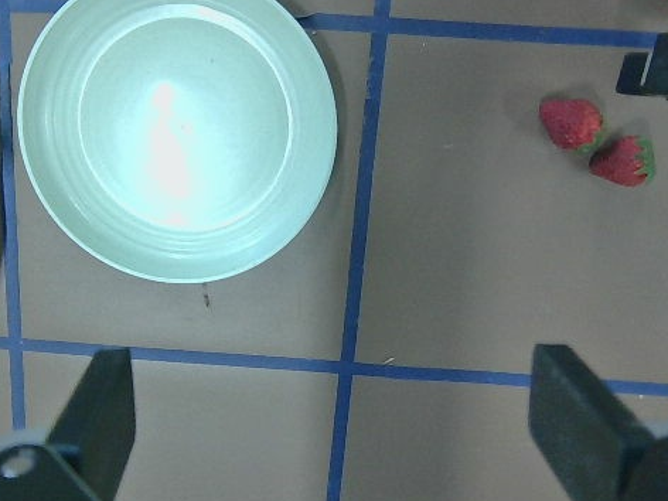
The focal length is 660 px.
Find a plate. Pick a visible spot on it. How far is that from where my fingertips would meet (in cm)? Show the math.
Where the fingertips would meet: at (330, 360), depth ≈ 15.9 cm
Plate: at (179, 121), depth ≈ 42.4 cm
Ahead = object depth − fingertip depth = 42.4 − 15.9 = 26.5 cm
Right of the fingertips ≈ -7.8 cm
Down from the fingertips ≈ -8.9 cm
Total distance = √(ahead² + right² + down²) = √(26.5² + (-7.8)² + (-8.9)²) = 29.0 cm
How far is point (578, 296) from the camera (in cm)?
45.2
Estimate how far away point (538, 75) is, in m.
0.416
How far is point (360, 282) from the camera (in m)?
0.455
